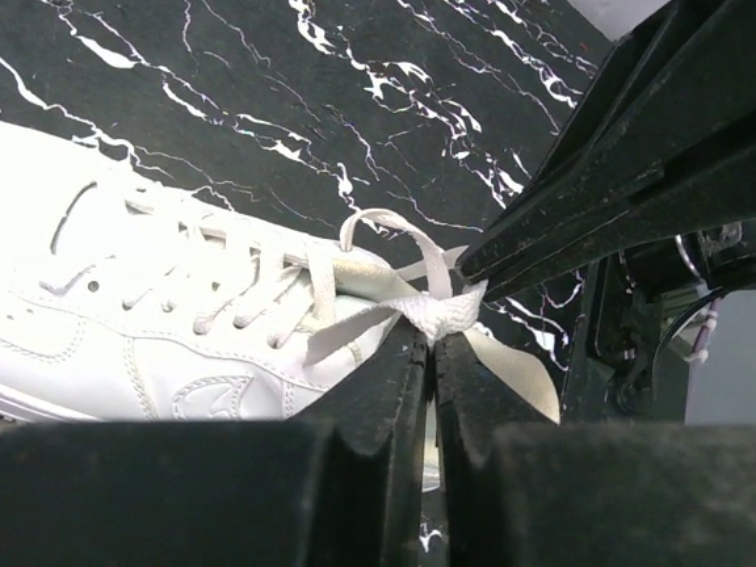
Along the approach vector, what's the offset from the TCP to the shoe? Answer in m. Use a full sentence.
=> The remaining forward travel before the fingers are even with the shoe is 0.029 metres.
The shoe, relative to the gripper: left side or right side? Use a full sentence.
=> To center on the shoe, the arm must translate left.
